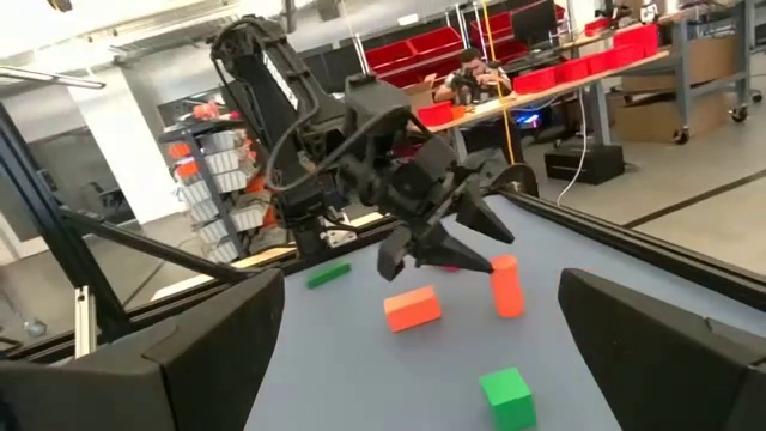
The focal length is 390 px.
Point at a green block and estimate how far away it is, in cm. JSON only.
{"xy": [506, 390], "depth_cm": 28.7}
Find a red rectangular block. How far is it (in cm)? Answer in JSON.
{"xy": [413, 309], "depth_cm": 43.2}
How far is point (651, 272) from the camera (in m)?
0.407
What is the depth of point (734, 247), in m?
1.576
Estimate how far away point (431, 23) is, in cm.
403.4
